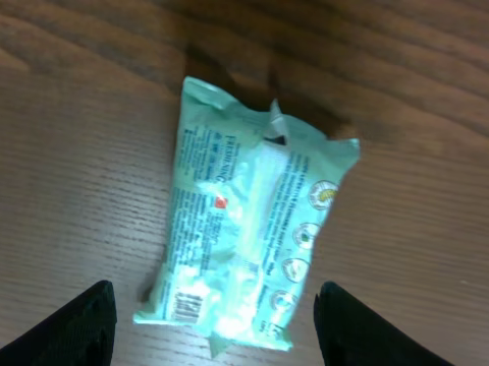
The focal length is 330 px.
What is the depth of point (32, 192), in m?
0.171
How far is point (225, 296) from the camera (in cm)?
15.6
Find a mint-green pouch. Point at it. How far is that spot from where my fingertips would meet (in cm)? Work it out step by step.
Where the fingertips would meet: pixel (209, 300), depth ≈ 9.5 cm
Mint-green pouch: pixel (261, 168), depth ≈ 13.7 cm
Ahead = object depth − fingertip depth = 13.7 − 9.5 = 4.2 cm
Right of the fingertips ≈ 2.1 cm
Down from the fingertips ≈ -4.0 cm
Straight-line distance = √(ahead² + right² + down²) = √(4.2² + 2.1² + (-4.0)²) = 6.2 cm
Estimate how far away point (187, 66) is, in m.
0.155
